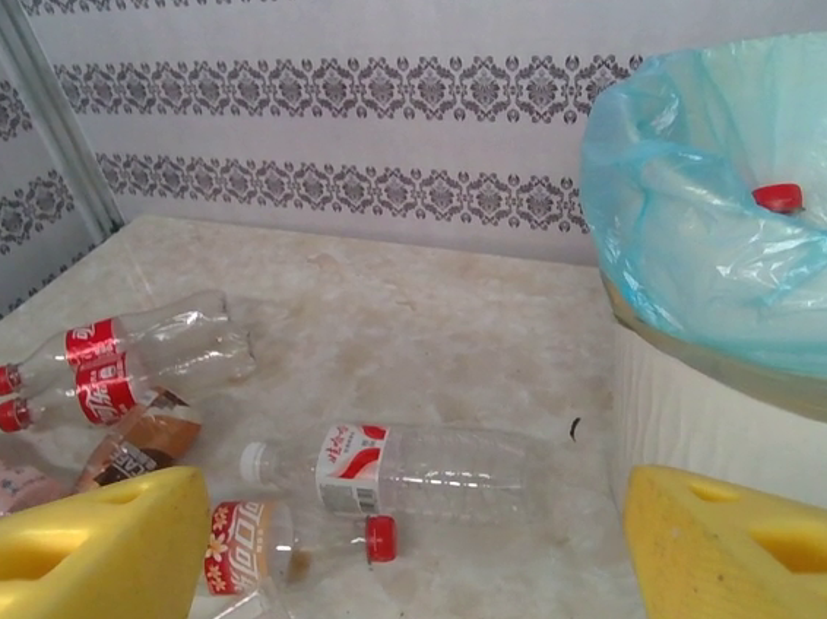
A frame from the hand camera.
Operator: Suppose a hand presses on the camera-view right side of the red cap located at x=778, y=197 and shoves it sideways; will the red cap located at x=778, y=197 go toward the gripper or away from the gripper?
Robot: toward the gripper
Operator: Would the red cap located at x=778, y=197 sit on the right once the photo is rotated through 180 degrees?
Robot: no
